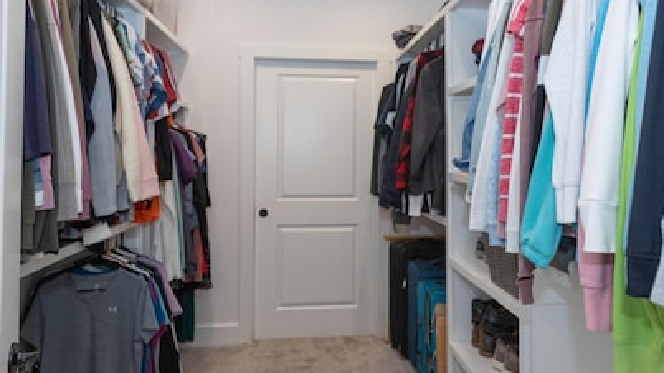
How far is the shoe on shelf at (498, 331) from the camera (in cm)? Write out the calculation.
Edge pixels: (491, 299), (491, 357)
True size ~ 23.8 cm
Size in pixels = 357 - 299 = 58 px
Focal length ~ 460 px
Depth = focal length * true size / size in pixels = 460 * 23.8 / 58 = 188.8 cm
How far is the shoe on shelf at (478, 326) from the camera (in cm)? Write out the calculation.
Edge pixels: (481, 298), (474, 347)
True size ~ 21.7 cm
Size in pixels = sqrt((481 - 474)**2 + (347 - 298)**2) = 49 px
Depth = focal length * true size / size in pixels = 460 * 21.7 / 49 = 203.7 cm
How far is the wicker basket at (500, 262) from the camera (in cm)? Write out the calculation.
Edge pixels: (481, 234), (517, 298)
True size ~ 25.2 cm
Size in pixels = sqrt((517 - 481)**2 + (298 - 234)**2) = 73 px
Depth = focal length * true size / size in pixels = 460 * 25.2 / 73 = 158.8 cm
